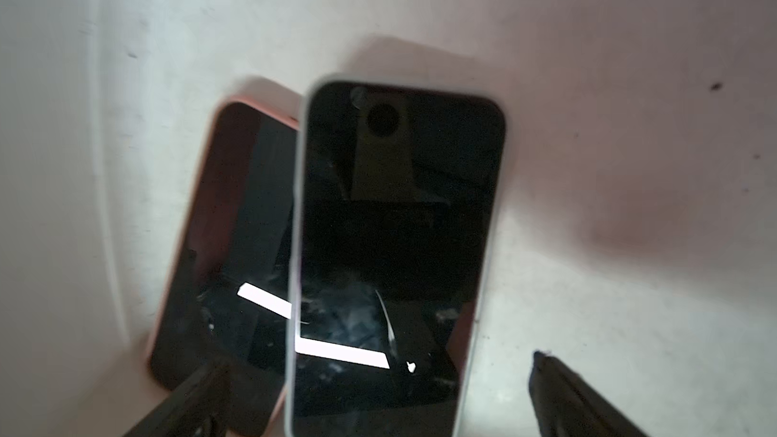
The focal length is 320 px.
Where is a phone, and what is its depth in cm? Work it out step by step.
Pixel: (368, 367)
Opposite edges: (291, 262), (480, 285)
Size in pixels = sqrt((480 - 291)^2 + (285 - 262)^2) = 190 px
True size ≈ 8.0 cm
Distance = focal length * true size / size in pixels = 320 * 8.0 / 190 = 13.5 cm
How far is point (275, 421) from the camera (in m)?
0.172
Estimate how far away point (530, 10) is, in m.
0.113
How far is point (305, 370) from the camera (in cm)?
14.4
